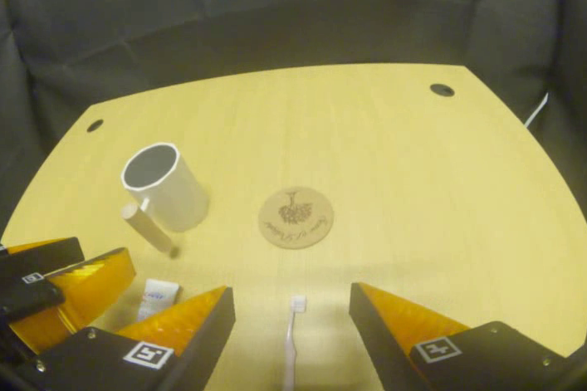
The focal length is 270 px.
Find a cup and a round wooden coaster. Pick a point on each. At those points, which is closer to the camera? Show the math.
Cup: at (159, 182), depth ~ 27.3 cm
Round wooden coaster: at (295, 217), depth ~ 34.1 cm
Depths: 27.3 < 34.1
Answer: cup
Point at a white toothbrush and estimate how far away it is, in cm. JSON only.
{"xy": [300, 298], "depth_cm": 26.4}
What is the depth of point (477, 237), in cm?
27.9
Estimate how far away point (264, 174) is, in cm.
40.5
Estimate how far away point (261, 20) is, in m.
0.534
